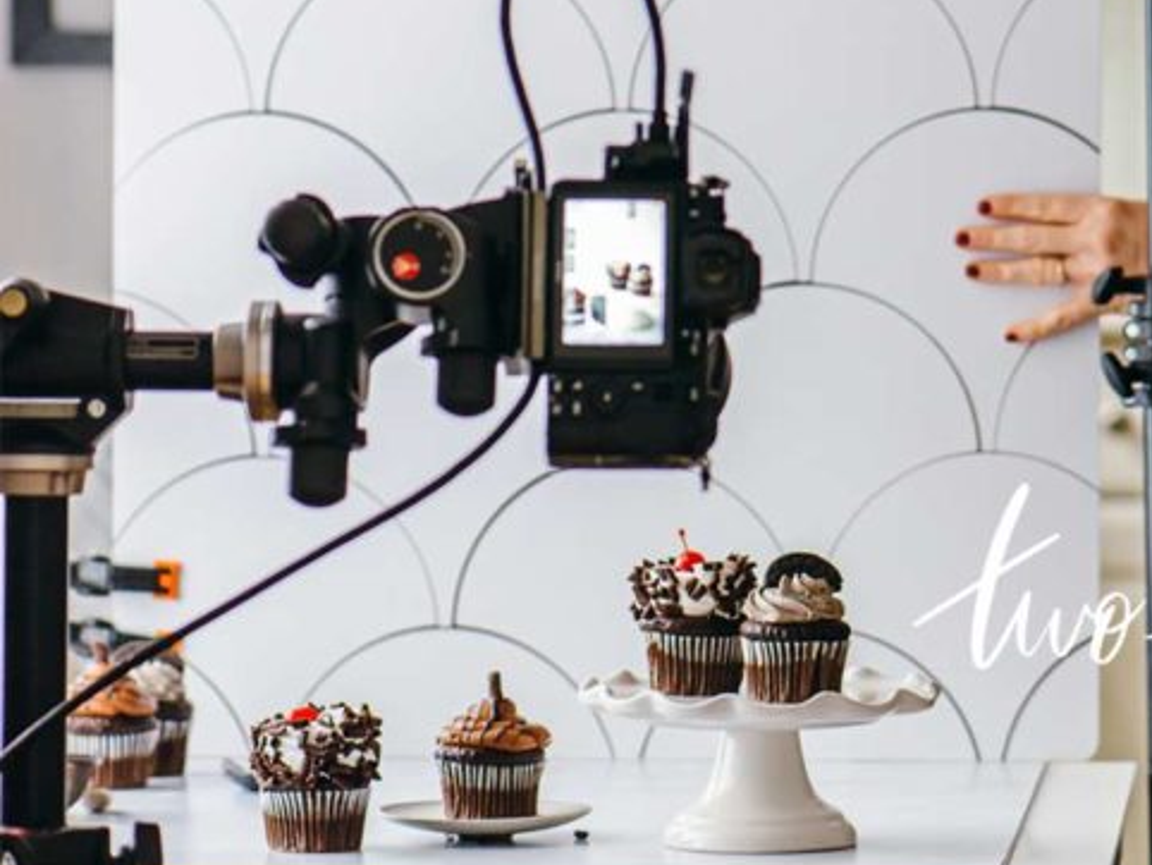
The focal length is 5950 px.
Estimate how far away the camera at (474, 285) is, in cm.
270.4
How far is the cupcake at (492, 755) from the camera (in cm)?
283.0
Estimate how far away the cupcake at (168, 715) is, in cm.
298.6
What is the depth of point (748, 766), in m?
2.80
